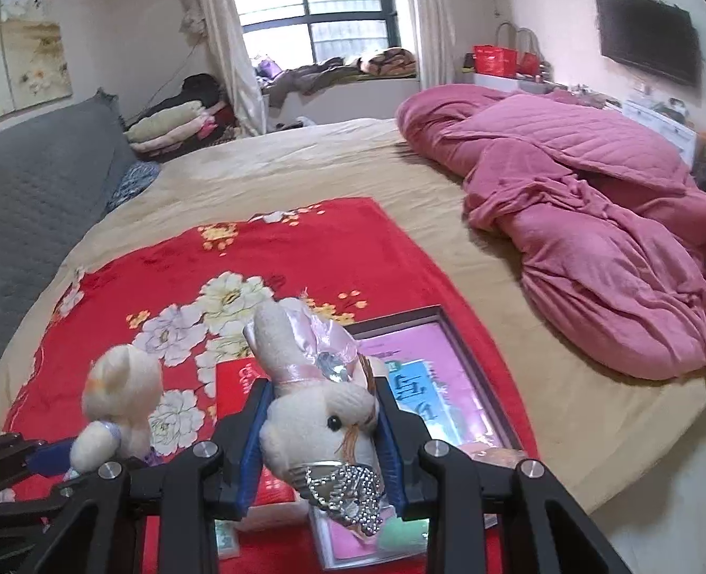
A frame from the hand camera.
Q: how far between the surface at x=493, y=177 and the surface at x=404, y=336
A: about 44.0 cm
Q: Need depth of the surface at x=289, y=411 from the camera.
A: about 9.6 cm
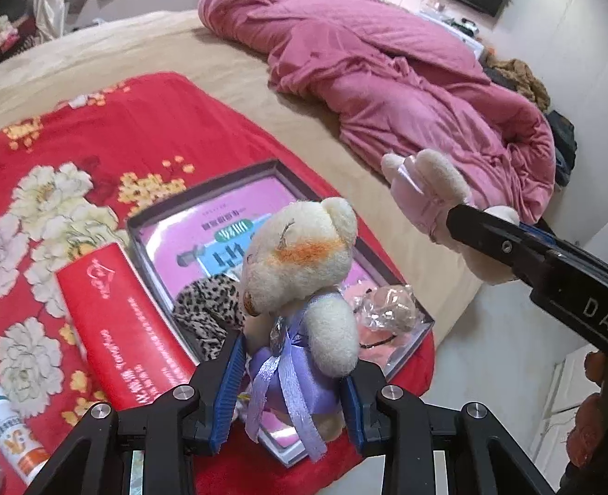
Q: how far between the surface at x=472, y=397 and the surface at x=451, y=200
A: about 101.4 cm
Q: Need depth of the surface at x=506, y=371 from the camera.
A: about 89.5 cm
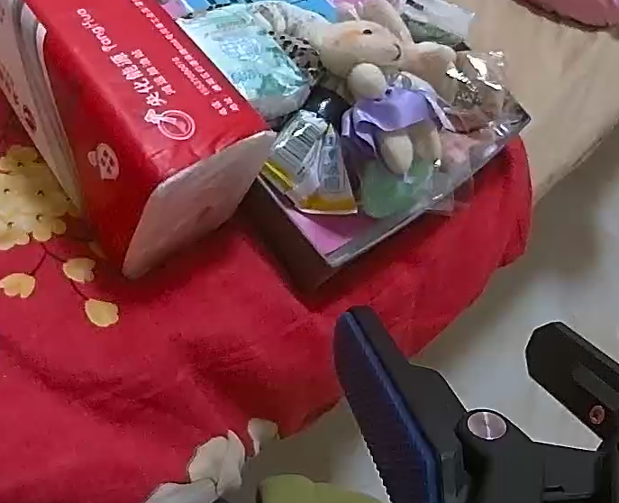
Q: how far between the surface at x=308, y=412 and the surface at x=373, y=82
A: about 19.0 cm
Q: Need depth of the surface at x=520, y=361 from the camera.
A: about 96.3 cm
